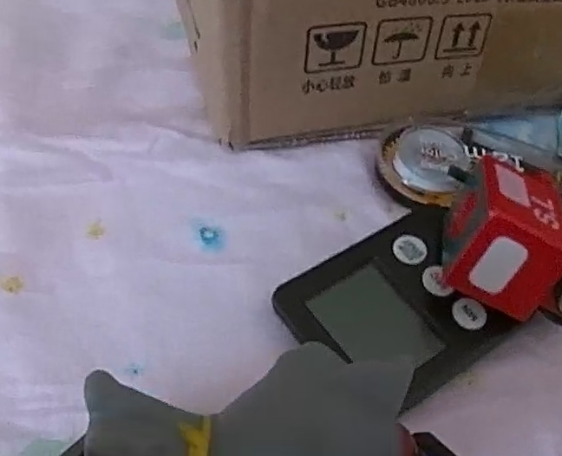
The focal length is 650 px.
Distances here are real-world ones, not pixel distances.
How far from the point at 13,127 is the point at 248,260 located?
0.355 ft

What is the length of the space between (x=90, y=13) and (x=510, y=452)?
25.6cm

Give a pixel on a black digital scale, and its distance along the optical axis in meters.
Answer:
(369, 312), 0.185 meters

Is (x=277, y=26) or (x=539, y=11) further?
(x=539, y=11)

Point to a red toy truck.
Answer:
[525,251]

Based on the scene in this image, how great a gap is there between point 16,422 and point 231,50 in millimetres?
126

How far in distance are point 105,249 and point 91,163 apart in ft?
0.13

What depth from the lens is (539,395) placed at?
17.7cm

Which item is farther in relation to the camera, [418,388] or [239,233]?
[239,233]

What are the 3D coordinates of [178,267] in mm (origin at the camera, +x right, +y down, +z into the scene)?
(-32, 12, 199)

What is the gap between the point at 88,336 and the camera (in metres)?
0.18

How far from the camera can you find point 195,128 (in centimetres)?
23.7

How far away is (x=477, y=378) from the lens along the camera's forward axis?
18.0 cm

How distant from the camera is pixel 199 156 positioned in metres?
0.23

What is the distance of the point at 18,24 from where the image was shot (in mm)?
278

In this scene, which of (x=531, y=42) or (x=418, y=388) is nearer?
(x=418, y=388)

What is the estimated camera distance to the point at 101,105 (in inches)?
9.56

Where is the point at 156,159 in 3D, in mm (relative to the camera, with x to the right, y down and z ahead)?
(-44, -25, 227)

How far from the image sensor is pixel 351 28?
7.85 inches
